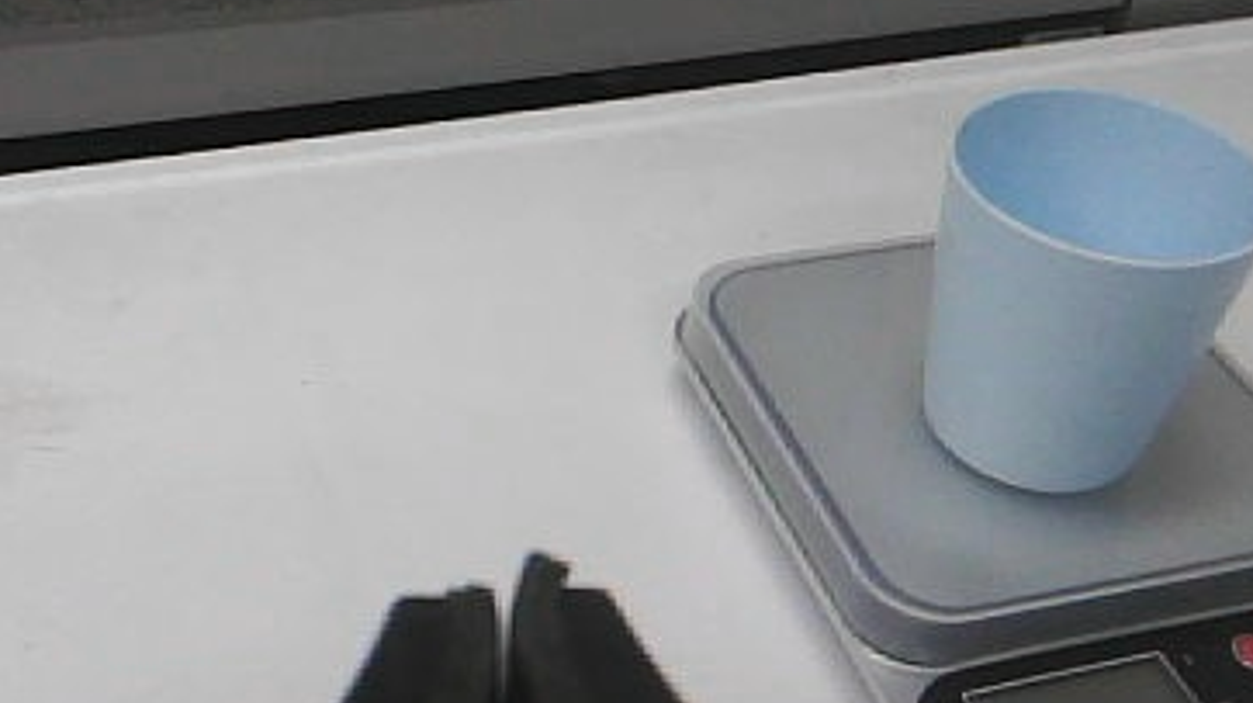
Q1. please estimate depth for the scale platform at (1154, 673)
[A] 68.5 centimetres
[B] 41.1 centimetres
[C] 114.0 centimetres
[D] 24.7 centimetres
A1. B

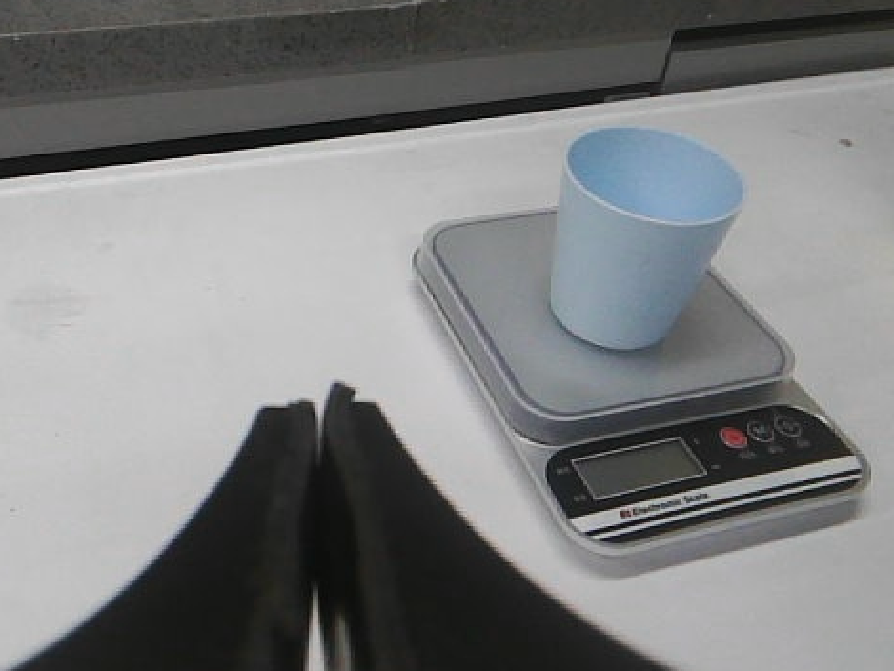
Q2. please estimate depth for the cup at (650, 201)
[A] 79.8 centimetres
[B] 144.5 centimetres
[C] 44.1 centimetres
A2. C

